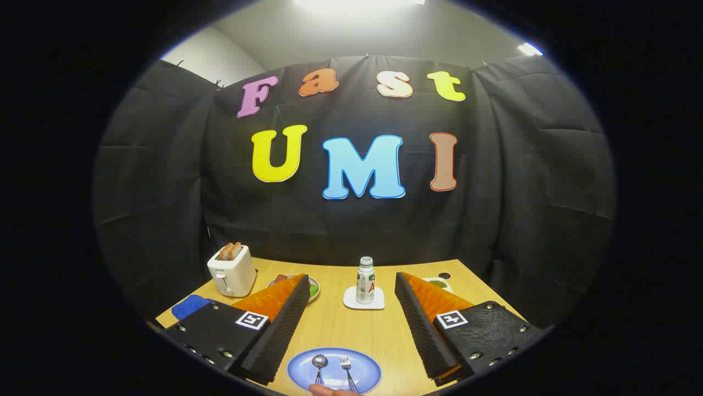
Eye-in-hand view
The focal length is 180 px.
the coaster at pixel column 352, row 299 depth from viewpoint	53 cm
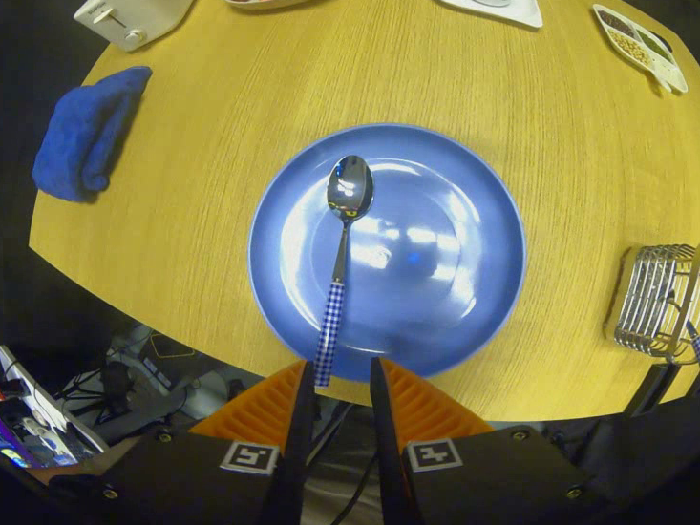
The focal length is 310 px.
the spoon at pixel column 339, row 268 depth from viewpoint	23 cm
